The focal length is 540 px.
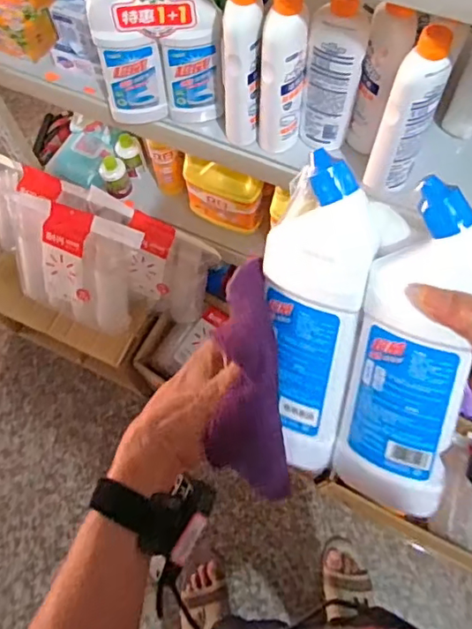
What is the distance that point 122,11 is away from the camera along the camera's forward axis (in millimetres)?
565

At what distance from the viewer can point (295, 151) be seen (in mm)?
743

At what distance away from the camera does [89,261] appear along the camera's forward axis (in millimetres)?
1128

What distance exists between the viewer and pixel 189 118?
0.769m

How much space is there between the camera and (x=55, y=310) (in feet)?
4.192

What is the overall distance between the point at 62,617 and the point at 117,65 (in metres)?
0.552

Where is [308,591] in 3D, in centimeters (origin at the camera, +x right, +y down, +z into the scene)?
(16.3, 55.9, 140.1)

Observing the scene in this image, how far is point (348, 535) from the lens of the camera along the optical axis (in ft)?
4.717

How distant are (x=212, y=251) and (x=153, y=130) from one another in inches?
14.08

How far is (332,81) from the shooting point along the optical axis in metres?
0.598

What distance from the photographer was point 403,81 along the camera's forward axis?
51.3 centimetres

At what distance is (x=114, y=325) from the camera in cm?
124.3

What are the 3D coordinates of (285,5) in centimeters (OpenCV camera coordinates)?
(5.3, -32.7, 49.9)

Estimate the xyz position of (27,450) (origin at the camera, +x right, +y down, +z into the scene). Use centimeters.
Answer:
(-51.9, 29.8, 151.7)
